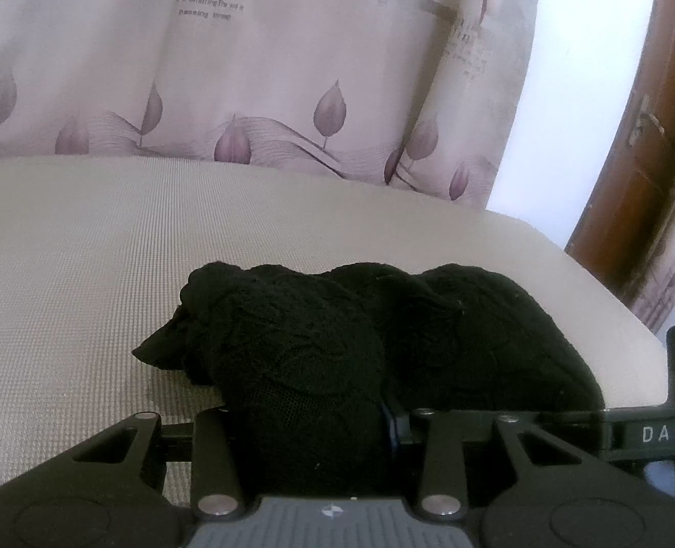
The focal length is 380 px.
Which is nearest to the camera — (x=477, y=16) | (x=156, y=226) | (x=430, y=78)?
(x=156, y=226)

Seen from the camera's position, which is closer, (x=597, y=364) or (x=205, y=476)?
(x=205, y=476)

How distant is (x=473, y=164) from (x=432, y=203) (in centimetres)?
13.4

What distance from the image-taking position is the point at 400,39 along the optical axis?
538 millimetres

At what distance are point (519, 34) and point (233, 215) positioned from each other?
0.63 metres

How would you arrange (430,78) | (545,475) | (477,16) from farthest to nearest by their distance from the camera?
1. (430,78)
2. (477,16)
3. (545,475)

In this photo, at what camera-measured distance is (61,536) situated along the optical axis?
4.0 centimetres

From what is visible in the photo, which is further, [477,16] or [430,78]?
[430,78]

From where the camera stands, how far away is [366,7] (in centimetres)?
49.3

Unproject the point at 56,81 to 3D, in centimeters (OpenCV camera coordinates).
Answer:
(-40.7, -29.7, 39.5)

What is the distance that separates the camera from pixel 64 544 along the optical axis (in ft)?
0.12

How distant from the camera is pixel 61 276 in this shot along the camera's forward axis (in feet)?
0.82

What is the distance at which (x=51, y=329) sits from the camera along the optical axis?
8.03 inches

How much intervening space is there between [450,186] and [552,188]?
13.48 inches

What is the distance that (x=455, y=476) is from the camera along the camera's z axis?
0.07 m

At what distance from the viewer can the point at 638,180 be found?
0.93m

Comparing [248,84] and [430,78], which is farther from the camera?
[430,78]

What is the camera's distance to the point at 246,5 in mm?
436

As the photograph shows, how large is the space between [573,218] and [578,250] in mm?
138

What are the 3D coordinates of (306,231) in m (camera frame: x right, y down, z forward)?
(-0.035, -0.049, 0.437)

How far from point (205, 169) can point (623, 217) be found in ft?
4.06

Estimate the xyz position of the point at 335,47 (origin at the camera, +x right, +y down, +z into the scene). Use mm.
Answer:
(-1, -356, 521)

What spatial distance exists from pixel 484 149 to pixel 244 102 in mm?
466
